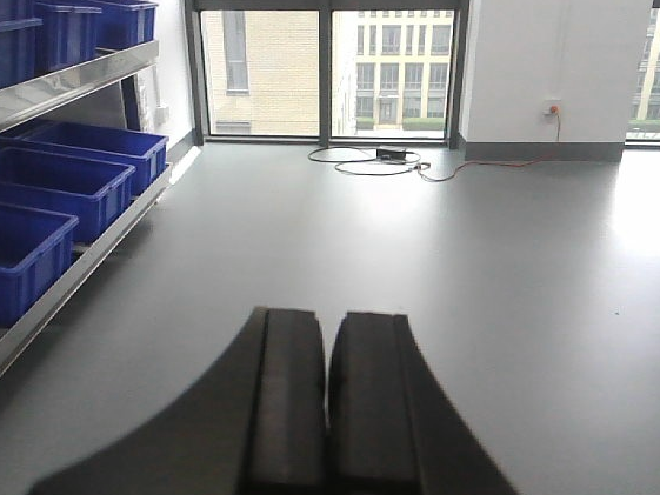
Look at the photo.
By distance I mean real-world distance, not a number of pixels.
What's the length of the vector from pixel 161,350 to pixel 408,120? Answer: around 2.41 m
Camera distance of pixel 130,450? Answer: around 0.08 m
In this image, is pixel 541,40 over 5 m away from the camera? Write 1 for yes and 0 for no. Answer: 0
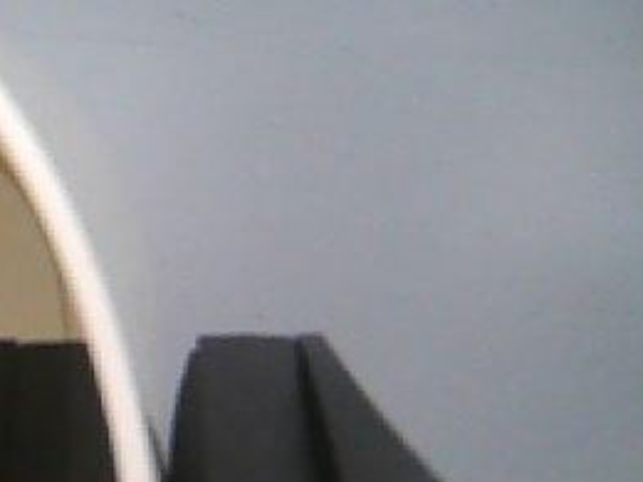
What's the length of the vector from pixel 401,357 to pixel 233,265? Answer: around 0.18 m
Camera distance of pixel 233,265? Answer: around 1.24 m
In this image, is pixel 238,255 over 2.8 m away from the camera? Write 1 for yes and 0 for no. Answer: 0
